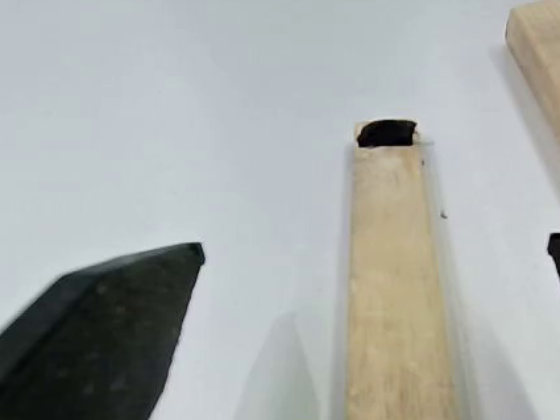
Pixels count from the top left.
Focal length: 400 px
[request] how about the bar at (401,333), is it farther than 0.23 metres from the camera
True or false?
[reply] False.
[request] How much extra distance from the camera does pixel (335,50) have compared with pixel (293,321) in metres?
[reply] 0.120 metres.
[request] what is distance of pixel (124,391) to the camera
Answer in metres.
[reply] 0.072 metres.
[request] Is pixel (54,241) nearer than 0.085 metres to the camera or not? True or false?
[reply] False.
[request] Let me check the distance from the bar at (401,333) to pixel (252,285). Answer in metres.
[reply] 0.062 metres.
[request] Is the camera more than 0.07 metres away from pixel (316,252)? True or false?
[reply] True.
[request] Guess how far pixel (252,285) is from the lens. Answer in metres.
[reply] 0.146 metres.
